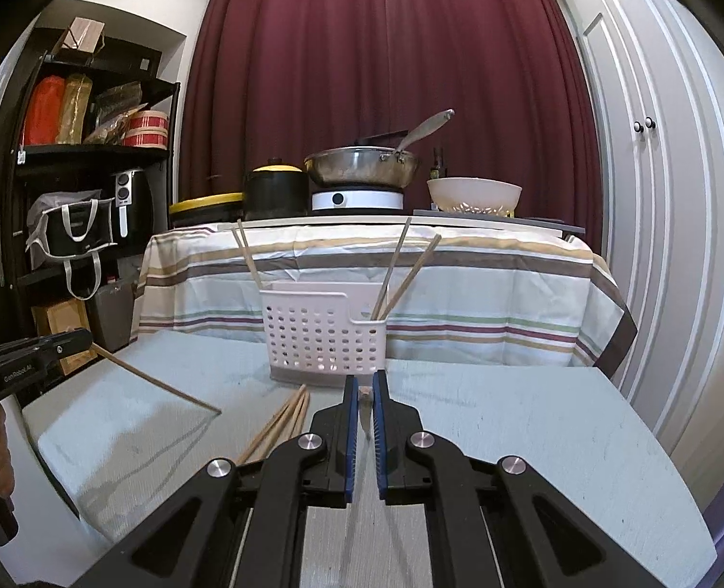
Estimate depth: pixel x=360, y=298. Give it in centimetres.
45.1 cm
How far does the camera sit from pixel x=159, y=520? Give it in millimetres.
40 mm
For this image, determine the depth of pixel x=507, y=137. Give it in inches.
34.8 in
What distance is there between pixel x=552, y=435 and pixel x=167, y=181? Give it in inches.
57.7 in
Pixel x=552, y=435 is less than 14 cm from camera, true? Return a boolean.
false
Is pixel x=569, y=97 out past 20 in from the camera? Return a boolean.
true
